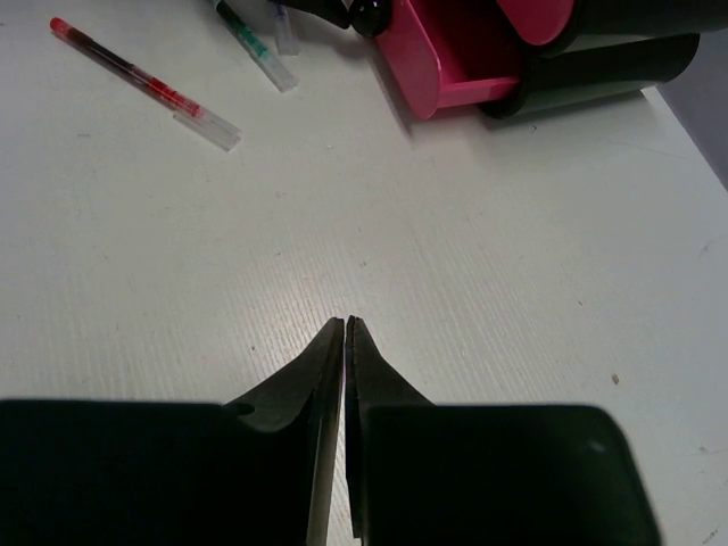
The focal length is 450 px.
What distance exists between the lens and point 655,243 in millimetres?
353

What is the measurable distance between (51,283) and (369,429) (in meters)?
0.262

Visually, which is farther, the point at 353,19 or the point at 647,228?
the point at 647,228

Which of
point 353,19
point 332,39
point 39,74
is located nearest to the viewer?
point 39,74

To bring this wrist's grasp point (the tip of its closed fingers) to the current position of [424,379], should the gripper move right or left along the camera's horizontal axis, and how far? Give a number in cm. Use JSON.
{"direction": "right", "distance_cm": 4.2}

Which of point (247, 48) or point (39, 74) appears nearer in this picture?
point (39, 74)

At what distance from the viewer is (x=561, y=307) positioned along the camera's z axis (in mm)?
308

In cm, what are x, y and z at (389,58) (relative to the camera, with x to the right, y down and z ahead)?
(1.9, -16.7, 33.4)

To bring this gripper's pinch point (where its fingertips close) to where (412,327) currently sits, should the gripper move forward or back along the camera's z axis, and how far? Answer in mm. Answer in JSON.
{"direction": "forward", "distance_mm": 126}

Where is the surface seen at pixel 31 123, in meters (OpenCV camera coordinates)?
(-0.200, -0.094, 0.264)

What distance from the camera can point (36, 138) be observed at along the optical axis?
0.262 meters

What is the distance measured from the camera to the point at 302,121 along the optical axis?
1.024 ft

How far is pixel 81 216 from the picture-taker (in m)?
0.251

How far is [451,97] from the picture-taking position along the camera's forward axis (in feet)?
0.996

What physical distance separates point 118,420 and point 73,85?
327 mm

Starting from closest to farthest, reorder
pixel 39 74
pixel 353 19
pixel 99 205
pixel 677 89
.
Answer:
pixel 99 205, pixel 39 74, pixel 353 19, pixel 677 89

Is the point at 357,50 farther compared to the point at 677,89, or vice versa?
the point at 677,89

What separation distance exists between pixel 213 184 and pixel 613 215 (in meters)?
0.304

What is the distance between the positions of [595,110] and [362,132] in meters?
0.226

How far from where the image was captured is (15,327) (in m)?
0.223

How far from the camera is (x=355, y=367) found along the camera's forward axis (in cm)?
9.8

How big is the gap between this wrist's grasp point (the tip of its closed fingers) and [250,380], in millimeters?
114

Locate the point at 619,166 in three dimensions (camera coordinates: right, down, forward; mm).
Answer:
(217, -96, 376)

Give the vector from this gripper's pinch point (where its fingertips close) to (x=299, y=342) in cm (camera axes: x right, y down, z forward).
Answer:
(-3.1, 2.0, 10.6)

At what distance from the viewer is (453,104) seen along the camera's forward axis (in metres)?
0.313

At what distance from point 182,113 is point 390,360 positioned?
0.208 m

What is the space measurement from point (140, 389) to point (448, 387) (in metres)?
0.170
